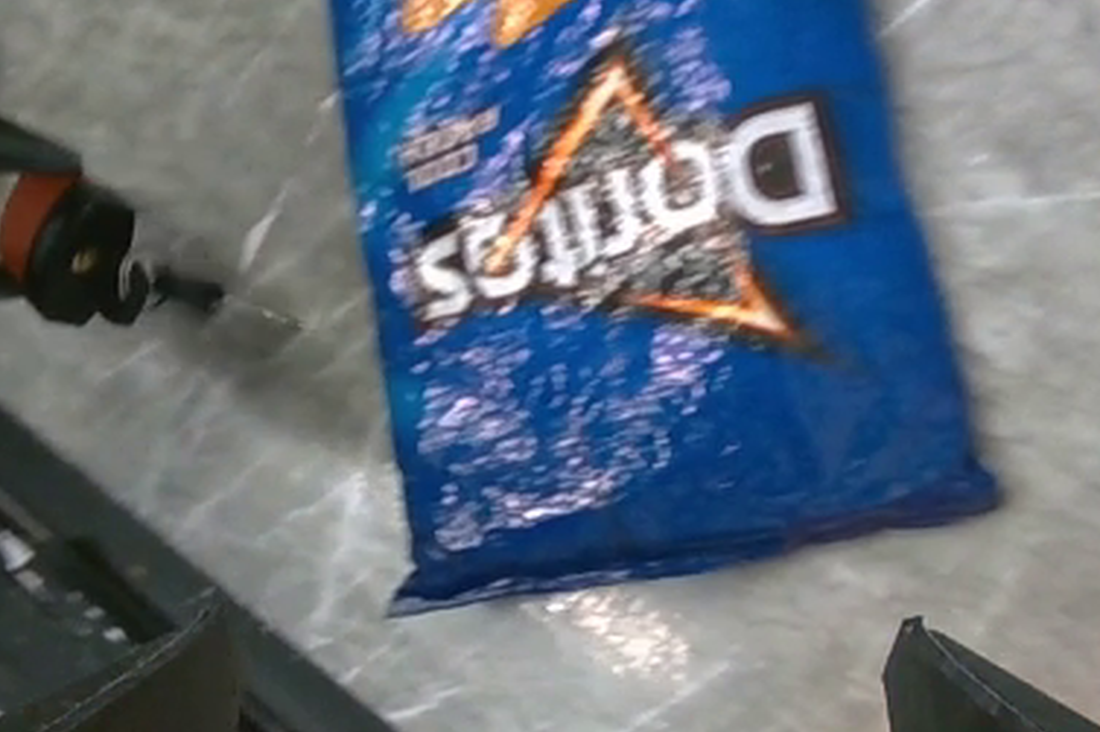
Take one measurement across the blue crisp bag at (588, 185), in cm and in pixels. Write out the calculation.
Actual size ≈ 17.0 cm
Opposite edges: (359, 213), (895, 149)
Size in the image = √((895 - 359)² + (213 - 149)²) = 540 px
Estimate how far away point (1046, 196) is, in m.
0.323
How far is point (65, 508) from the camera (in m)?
0.457
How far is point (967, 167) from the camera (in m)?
0.331
